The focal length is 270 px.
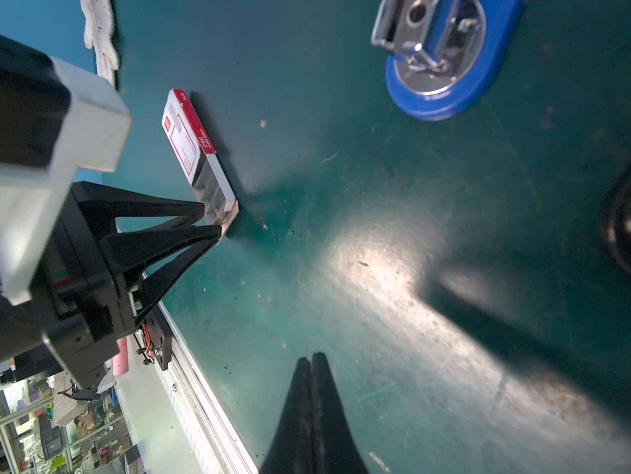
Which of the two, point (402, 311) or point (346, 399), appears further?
point (346, 399)

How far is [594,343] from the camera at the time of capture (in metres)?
0.083

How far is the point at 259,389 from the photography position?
8.73 inches

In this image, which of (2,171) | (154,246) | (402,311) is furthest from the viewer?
(154,246)

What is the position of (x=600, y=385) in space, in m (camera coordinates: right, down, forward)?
(0.083, 0.040, 0.084)

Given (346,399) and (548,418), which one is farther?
(346,399)

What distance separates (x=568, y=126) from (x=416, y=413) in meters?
0.119

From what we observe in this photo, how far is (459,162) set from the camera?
96 millimetres

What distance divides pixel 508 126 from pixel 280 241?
0.413 feet

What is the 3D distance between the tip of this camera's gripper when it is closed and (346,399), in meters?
0.074

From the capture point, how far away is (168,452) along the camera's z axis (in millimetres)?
450

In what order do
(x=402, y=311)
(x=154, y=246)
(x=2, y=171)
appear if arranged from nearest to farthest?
1. (x=2, y=171)
2. (x=402, y=311)
3. (x=154, y=246)

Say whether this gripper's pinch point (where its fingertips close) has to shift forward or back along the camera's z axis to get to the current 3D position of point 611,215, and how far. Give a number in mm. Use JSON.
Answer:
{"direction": "back", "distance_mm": 23}

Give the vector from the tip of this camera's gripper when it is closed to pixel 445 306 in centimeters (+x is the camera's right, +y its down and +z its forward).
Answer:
(5.6, -1.8, 1.2)

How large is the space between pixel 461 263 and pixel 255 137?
137mm

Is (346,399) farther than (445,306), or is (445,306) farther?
(346,399)

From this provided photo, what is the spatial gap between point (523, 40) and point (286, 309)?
0.164m

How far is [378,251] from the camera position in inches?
4.92

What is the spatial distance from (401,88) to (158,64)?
274mm

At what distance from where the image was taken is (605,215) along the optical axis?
0.247 ft

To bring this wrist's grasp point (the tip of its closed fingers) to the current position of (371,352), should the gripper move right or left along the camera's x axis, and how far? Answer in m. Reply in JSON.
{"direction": "right", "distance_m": 0.032}

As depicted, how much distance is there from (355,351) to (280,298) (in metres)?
0.060

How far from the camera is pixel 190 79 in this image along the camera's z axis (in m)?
0.216

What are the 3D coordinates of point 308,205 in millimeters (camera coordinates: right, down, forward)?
(-4, -17, 149)

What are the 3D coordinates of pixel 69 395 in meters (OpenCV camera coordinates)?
(-0.630, 0.376, 0.688)

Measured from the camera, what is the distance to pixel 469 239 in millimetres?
99

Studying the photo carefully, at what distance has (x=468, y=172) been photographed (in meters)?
0.095
